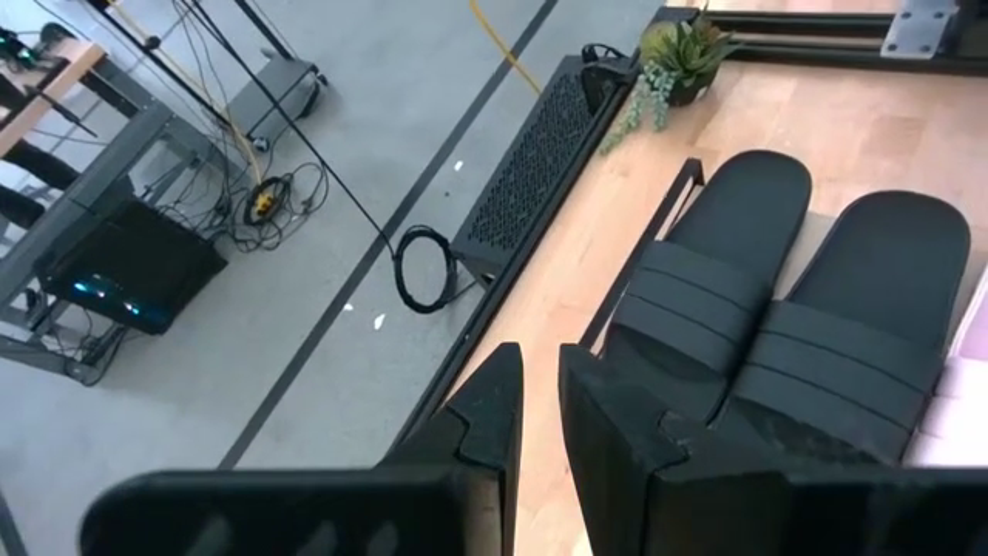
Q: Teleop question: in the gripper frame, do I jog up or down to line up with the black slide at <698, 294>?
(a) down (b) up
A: a
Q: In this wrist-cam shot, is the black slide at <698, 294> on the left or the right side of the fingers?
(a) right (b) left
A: a
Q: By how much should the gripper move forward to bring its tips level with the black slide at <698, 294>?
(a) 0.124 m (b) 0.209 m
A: b
